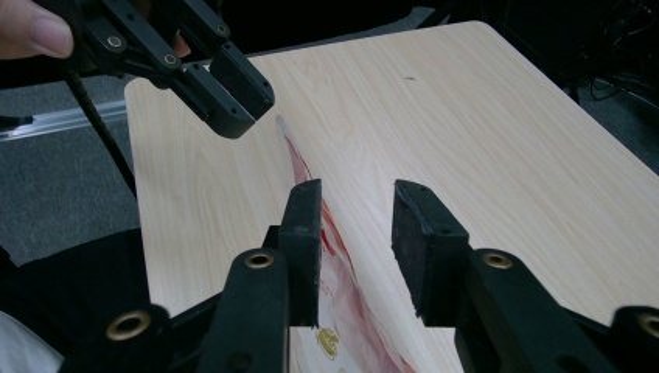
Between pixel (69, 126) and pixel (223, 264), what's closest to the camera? Pixel (223, 264).
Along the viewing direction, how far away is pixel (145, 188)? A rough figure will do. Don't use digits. Three hundred fifty-two millimetres.
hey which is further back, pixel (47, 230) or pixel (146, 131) Pixel (47, 230).
